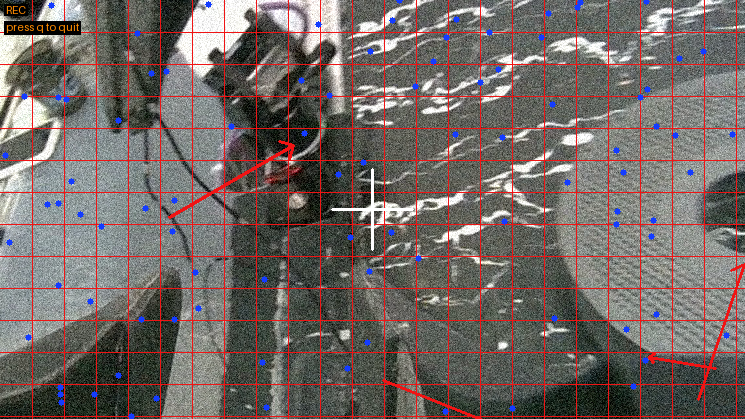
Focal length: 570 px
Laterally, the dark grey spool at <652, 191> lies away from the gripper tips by 8.7 inches to the right.
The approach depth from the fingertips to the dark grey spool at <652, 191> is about 5.3 inches.
